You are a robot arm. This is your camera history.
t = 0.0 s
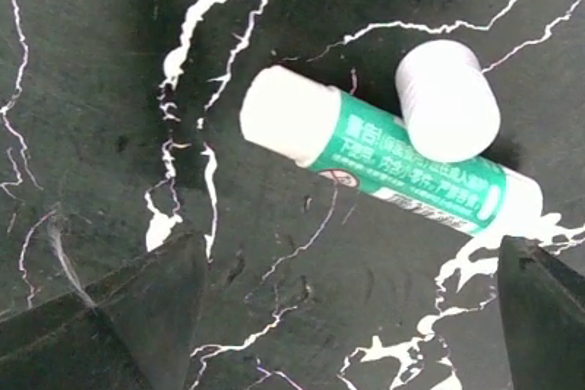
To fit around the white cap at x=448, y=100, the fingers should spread 2.0 centimeters.
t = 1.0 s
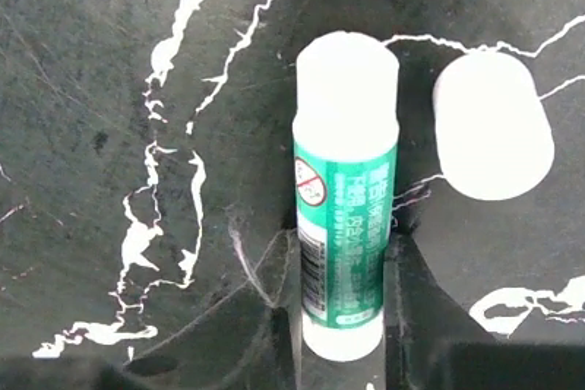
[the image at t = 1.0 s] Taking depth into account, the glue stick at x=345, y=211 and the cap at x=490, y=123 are 3.2 centimeters apart.
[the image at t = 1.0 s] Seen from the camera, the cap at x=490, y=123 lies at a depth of 11.0 centimeters.
